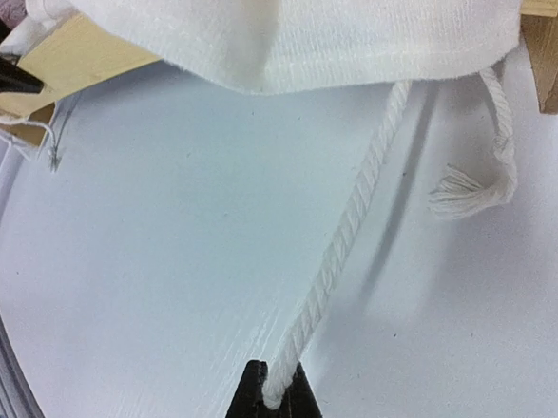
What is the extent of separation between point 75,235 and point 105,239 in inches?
2.13

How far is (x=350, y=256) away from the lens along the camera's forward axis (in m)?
0.138

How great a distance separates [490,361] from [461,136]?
0.317 ft

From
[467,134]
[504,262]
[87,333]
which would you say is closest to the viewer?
[504,262]

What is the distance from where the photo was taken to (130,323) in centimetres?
18.7

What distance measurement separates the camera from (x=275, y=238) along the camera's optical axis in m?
0.158

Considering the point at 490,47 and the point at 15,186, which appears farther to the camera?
the point at 15,186

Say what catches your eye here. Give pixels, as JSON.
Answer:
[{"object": "white cord", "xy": [342, 245]}]

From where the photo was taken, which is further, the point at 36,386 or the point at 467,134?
the point at 36,386

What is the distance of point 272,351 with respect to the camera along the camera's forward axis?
0.141m

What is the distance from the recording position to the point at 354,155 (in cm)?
15.1

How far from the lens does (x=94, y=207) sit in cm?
24.3

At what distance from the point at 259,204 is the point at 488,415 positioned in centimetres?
14.5

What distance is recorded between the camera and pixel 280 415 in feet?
0.225

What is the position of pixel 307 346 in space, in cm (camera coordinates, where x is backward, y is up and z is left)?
(-13.4, -6.0, -1.2)

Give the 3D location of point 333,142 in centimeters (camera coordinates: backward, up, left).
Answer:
(-15.8, 3.3, -2.7)

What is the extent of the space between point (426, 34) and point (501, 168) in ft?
0.252

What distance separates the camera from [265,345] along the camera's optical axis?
14.3 centimetres
